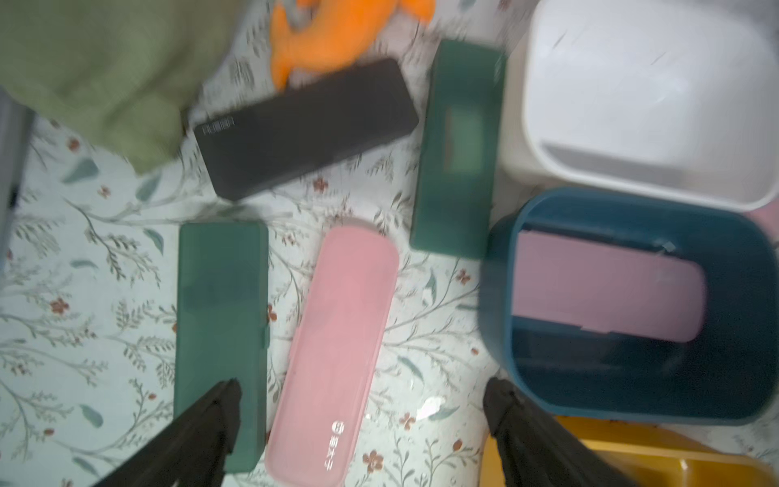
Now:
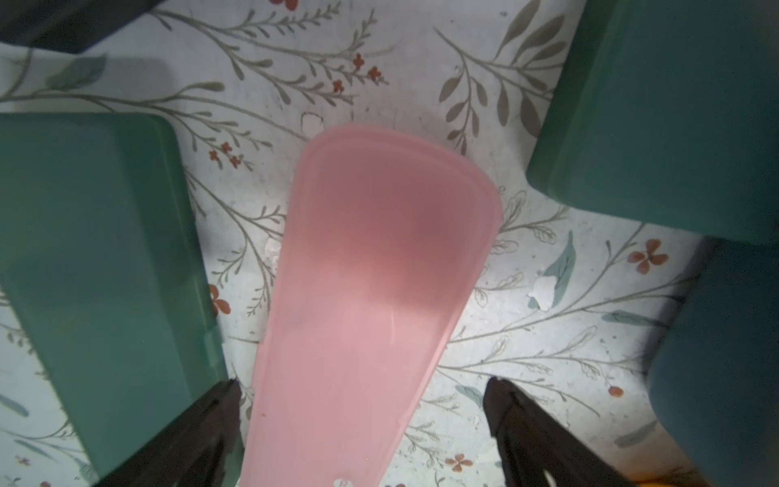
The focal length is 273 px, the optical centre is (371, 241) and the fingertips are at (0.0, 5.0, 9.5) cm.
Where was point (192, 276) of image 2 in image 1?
[262, 299]
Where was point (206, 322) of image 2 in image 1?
[263, 326]
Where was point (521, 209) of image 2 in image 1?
[410, 259]
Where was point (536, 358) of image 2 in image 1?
[433, 334]
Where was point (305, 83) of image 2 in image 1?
[324, 215]
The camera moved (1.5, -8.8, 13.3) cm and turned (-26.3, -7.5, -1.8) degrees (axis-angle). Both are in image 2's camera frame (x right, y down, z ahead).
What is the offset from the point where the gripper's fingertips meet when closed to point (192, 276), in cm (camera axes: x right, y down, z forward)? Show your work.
In image 1: (262, 299)
Lens distortion: small
Without the rotation = (262, 299) rotated by (26.3, 7.5, 1.8) degrees = (301, 169)
Disparity in x = 301 - 192 = 109 px
Pixels from centre = 301 - 371 = -70 px
Depth = (focal length · move right - pixels from centre · move ahead) / disparity = (273 · 1.5 - (-70) · 13.3) / 109 = (409.5 - (-931)) / 109 = 1340.5 / 109 = 12.3 cm
Right of the camera = (x - centre x) · depth / focal length = (192 - 371) · 12.3 / 273 = -8.1 cm
Down from the camera = (y - centre y) · depth / focal length = (276 - 241) · 12.3 / 273 = 1.6 cm
From the fingertips = (right, down, depth) - fingertips = (-8.1, 1.6, 12.3) - (0.0, 5.0, 9.5) = (-8.1, -3.4, 2.8) cm
Between the fingers? no
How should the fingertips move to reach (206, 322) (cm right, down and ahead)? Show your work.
In image 1: (263, 326)
Lens distortion: small
Without the rotation = (263, 326) rotated by (26.3, 7.5, 1.8) degrees = (305, 194)
Disparity in y = 194 - 322 = -128 px
Pixels from centre = 194 - 241 = -47 px
Depth = (focal length · move down - pixels from centre · move ahead) / disparity = (273 · (-8.8) - (-47) · 13.3) / (-128) = (-2402.4 - (-625.1)) / (-128) = -1777.3 / (-128) = 13.9 cm
Right of the camera ≈ -8.4 cm
Down from the camera ≈ 3.9 cm
From the fingertips = (right, down, depth) - fingertips = (-8.4, 3.9, 13.9) - (0.0, 5.0, 9.5) = (-8.4, -1.1, 4.4) cm
Between the fingers? no
